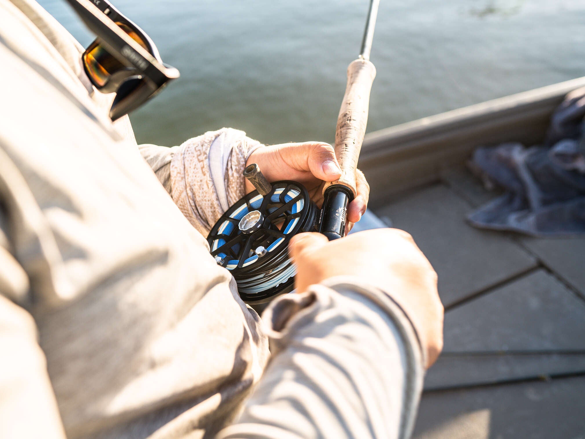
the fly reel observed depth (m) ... 0.421
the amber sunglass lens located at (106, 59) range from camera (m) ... 0.261
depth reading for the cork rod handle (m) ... 0.472
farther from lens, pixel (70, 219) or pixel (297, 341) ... pixel (297, 341)
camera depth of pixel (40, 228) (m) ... 0.187
